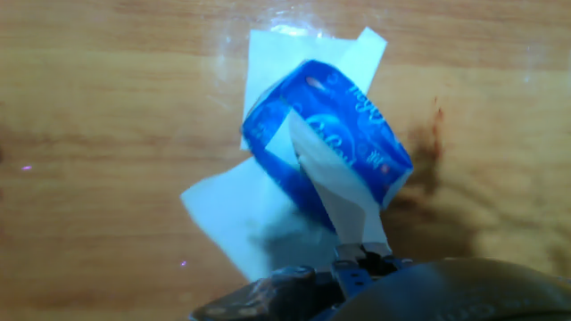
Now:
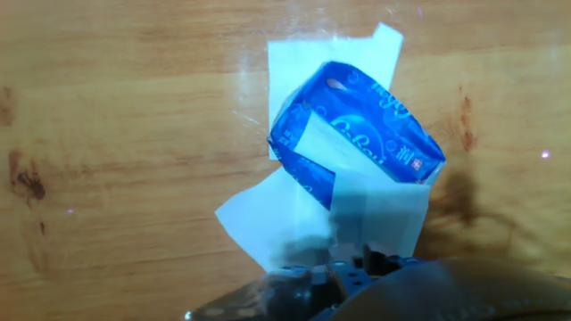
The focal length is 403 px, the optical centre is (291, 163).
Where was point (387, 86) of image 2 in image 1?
[365, 90]
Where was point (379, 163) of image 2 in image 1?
[349, 164]
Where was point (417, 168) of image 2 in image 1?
[385, 171]
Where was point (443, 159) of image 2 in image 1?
[410, 166]
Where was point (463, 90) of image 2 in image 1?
[437, 102]
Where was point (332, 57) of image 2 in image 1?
[314, 55]
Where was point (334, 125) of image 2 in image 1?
[309, 123]
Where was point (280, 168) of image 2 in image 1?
[250, 158]
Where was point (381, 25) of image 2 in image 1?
[367, 29]
